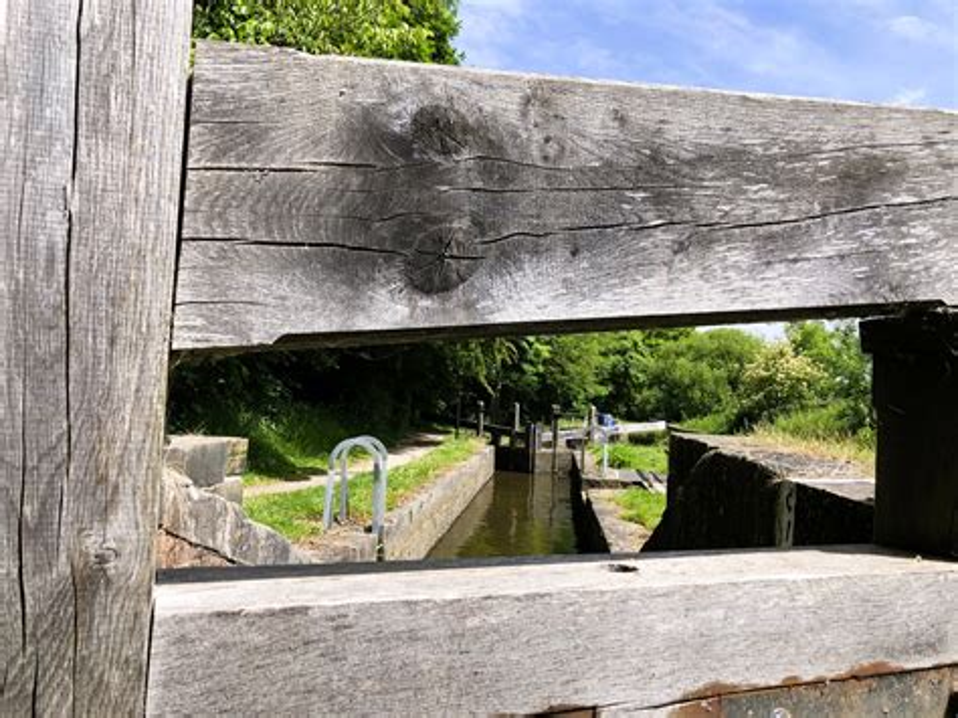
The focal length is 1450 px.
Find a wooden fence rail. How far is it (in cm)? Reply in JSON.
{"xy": [538, 207], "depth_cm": 156.2}
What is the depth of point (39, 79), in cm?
150.2
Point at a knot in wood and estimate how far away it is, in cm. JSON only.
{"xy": [441, 259], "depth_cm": 155.2}
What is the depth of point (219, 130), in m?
1.532
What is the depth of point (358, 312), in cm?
154.6
